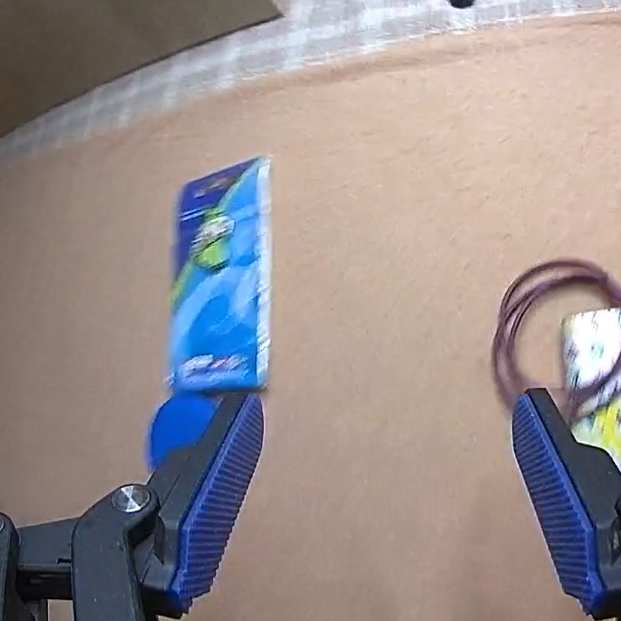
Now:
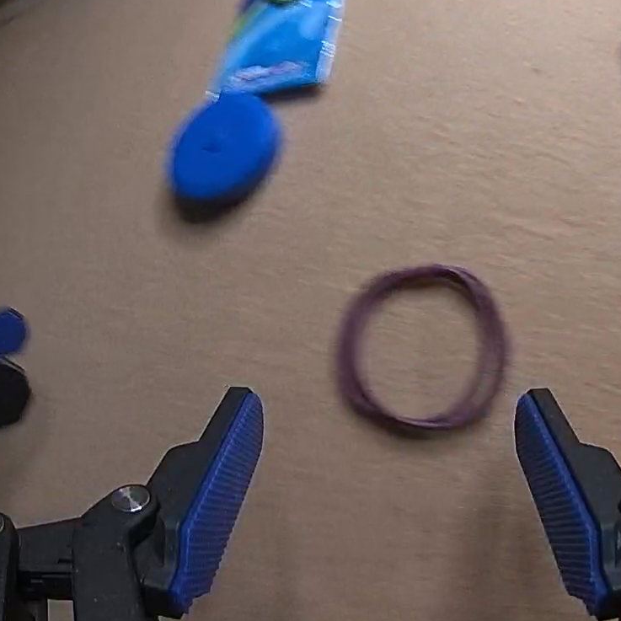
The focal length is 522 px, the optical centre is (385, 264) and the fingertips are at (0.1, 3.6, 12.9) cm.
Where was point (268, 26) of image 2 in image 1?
[203, 297]
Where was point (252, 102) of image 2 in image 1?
[203, 402]
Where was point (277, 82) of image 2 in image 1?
[221, 379]
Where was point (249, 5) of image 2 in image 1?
[182, 266]
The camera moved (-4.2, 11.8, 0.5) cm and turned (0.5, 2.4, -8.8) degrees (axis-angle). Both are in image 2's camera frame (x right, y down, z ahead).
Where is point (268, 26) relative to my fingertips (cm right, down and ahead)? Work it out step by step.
In image 1: (203, 297)
Lens distortion: too large to triangulate
Depth by eye ≈ 22.7 cm
Right of the camera ≈ -5.6 cm
Down from the camera ≈ -11.4 cm
From the fingertips = (right, down, depth) - fingertips = (-5.6, -11.4, 22.7) - (0.1, 3.6, 12.9) = (-5.7, -15.0, 9.8) cm
Would closing now pinch that exact spot? no
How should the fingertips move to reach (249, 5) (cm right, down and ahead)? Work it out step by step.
In image 1: (182, 266)
Lens distortion: too large to triangulate
Depth by eye ≈ 23.9 cm
Right of the camera ≈ -7.0 cm
Down from the camera ≈ -13.4 cm
From the fingertips = (right, down, depth) - fingertips = (-7.0, -13.4, 23.9) - (0.1, 3.6, 12.9) = (-7.1, -17.0, 11.0) cm
Would closing now pinch that exact spot? no
